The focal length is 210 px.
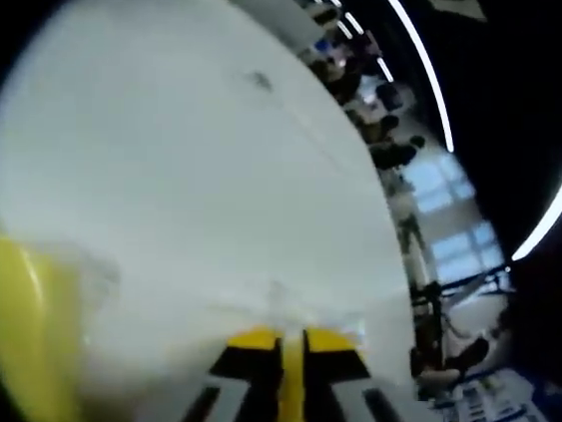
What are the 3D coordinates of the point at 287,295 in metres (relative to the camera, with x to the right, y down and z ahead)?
(0.005, 0.065, 0.152)

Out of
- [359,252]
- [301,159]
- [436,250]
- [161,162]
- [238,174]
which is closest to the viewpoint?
[161,162]

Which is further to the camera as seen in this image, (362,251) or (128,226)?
(362,251)

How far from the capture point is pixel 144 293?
0.256ft

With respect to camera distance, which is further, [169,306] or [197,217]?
[197,217]

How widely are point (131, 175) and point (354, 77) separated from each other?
220.3 cm

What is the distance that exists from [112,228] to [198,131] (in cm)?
9.9

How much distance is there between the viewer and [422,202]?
3.818 meters

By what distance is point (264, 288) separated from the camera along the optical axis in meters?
0.137

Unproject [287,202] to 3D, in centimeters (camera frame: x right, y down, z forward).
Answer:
(0.7, -0.9, 20.3)

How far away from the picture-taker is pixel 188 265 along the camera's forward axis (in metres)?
0.103

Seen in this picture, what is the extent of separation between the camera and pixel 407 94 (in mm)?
4219

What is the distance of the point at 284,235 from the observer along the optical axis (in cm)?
17.9

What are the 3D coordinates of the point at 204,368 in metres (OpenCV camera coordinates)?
(-0.042, 0.080, 0.081)

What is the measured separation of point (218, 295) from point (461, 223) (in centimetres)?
472.3

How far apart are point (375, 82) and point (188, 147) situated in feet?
19.225

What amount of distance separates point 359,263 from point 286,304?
0.182 m

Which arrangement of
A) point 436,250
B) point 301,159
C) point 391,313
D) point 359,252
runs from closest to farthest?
point 301,159 → point 359,252 → point 391,313 → point 436,250

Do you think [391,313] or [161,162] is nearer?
[161,162]

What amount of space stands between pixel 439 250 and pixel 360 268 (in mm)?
4229

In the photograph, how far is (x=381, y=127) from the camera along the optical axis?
2.269 m

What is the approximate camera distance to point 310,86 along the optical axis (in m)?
0.548

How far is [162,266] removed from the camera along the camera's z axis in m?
0.091
